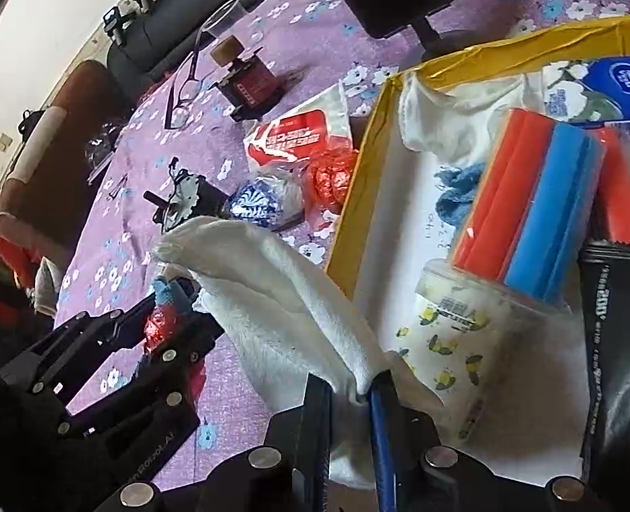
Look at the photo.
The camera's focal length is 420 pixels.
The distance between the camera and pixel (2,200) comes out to 1242 mm.
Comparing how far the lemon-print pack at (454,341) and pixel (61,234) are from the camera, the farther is pixel (61,234).
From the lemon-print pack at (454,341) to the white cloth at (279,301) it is 88 mm.
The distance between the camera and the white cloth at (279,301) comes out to 129 mm.
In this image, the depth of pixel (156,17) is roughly 1422 mm.
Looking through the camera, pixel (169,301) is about 203 mm away.
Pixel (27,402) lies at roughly 152 mm from the camera.
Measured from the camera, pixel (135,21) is 1490 mm away.
